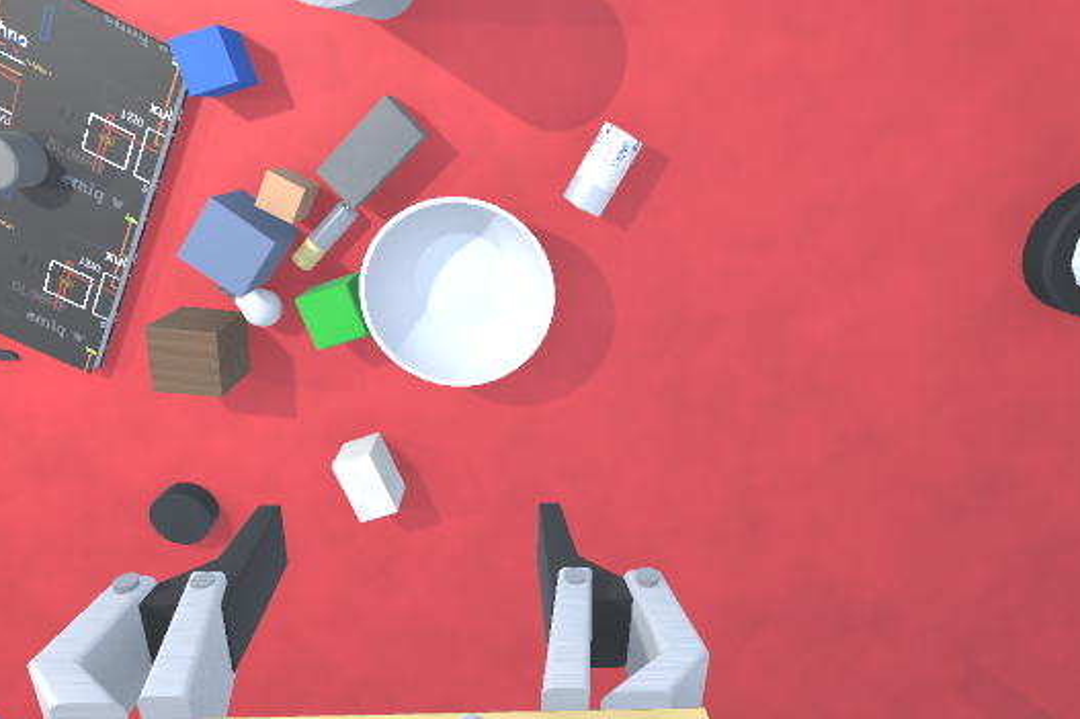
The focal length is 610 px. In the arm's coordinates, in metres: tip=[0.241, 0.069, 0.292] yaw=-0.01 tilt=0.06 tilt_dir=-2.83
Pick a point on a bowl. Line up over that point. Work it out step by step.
Bowl: at (458, 291)
Going straight down, the gripper lands at: (481, 280)
Offset right in the picture ≈ -0.016 m
Offset up in the picture ≈ -0.008 m
Picture right, in the arm's axes = (cos(yaw), sin(yaw)) = (cos(-0.01), sin(-0.01)) = (1.000, -0.010)
Picture up, in the arm's axes = (-sin(yaw), cos(yaw)) = (0.010, 1.000)
Move = offset right × picture right + offset up × picture up = -0.016 × (1.000, -0.010) + (-0.008) × (0.010, 1.000) = (-0.016, -0.008) m
New position = tip + move = (0.241, 0.069) + (-0.016, -0.008) = (0.225, 0.061) m
Distance to move = √((-0.016)² + (-0.008)²) = 0.018 m
Lined up before the move (within 0.02 m)? 0.018 < 0.02, so yes
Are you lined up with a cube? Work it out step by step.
Cube: at (236, 242)
Going straight down, the gripper lands at: (481, 280)
Offset right in the picture ≈ -0.142 m
Offset up in the picture ≈ 0.030 m
Picture right, in the arm's axes = (cos(yaw), sin(yaw)) = (cos(-0.01), sin(-0.01)) = (1.000, -0.010)
Picture up, in the arm's axes = (-sin(yaw), cos(yaw)) = (0.010, 1.000)
Move = offset right × picture right + offset up × picture up = -0.142 × (1.000, -0.010) + 0.030 × (0.010, 1.000) = (-0.142, 0.031) m
New position = tip + move = (0.241, 0.069) + (-0.142, 0.031) = (0.099, 0.100) m
Distance to move = √((-0.142)² + 0.031²) = 0.145 m
Lined up (within 0.02 m)? 0.145 ≥ 0.02, so no
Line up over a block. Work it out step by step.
Block: at (333, 312)
Going straight down, the gripper lands at: (481, 280)
Offset right in the picture ≈ -0.091 m
Offset up in the picture ≈ -0.015 m
Picture right, in the arm's axes = (cos(yaw), sin(yaw)) = (cos(-0.01), sin(-0.01)) = (1.000, -0.010)
Picture up, in the arm's axes = (-sin(yaw), cos(yaw)) = (0.010, 1.000)
Move = offset right × picture right + offset up × picture up = -0.091 × (1.000, -0.010) + (-0.015) × (0.010, 1.000) = (-0.091, -0.014) m
New position = tip + move = (0.241, 0.069) + (-0.091, -0.014) = (0.150, 0.055) m
Distance to move = √((-0.091)² + (-0.014)²) = 0.092 m
Lined up before the move (within 0.02 m)? 0.092 ≥ 0.02, so no
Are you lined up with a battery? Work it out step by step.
Battery: at (324, 236)
Going straight down, the gripper lands at: (481, 280)
Offset right in the picture ≈ -0.099 m
Offset up in the picture ≈ 0.029 m
Picture right, in the arm's axes = (cos(yaw), sin(yaw)) = (cos(-0.01), sin(-0.01)) = (1.000, -0.010)
Picture up, in the arm's axes = (-sin(yaw), cos(yaw)) = (0.010, 1.000)
Move = offset right × picture right + offset up × picture up = -0.099 × (1.000, -0.010) + 0.029 × (0.010, 1.000) = (-0.099, 0.030) m
New position = tip + move = (0.241, 0.069) + (-0.099, 0.030) = (0.142, 0.099) m
Distance to move = √((-0.099)² + 0.030²) = 0.103 m
Lined up (within 0.02 m)? 0.103 ≥ 0.02, so no
